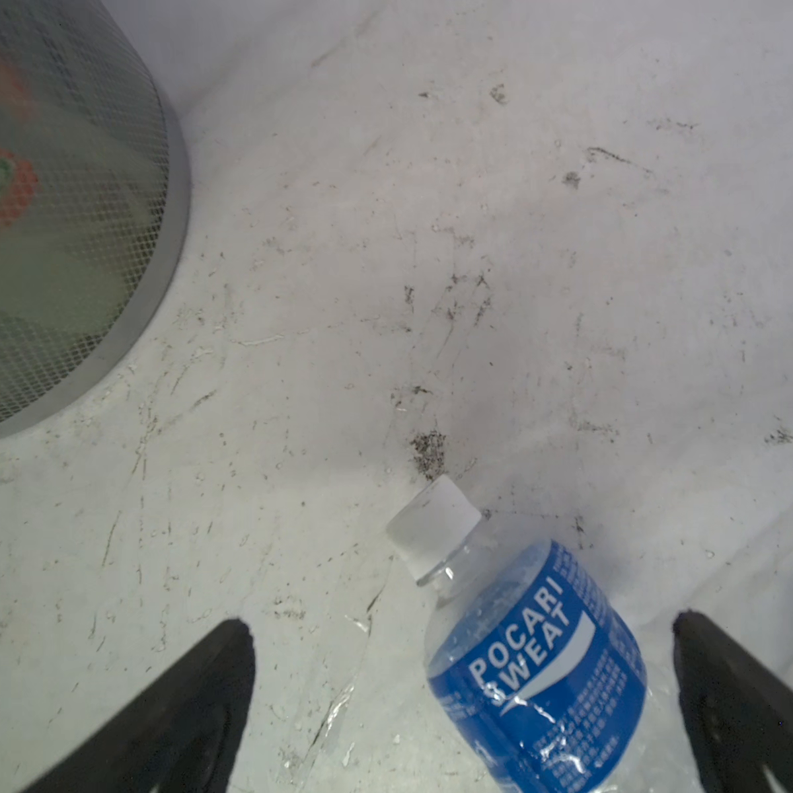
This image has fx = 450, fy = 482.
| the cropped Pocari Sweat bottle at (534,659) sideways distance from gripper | Right by 2.3 centimetres. |
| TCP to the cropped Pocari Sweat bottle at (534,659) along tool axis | 1.9 centimetres. |
